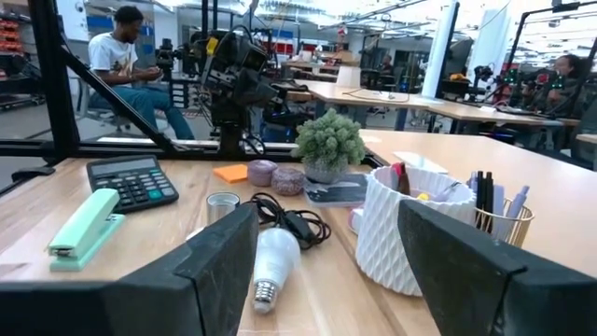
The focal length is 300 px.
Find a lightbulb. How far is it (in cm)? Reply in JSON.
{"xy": [278, 250], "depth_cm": 33.8}
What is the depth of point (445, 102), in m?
3.087
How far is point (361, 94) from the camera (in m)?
2.431
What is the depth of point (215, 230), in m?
0.081
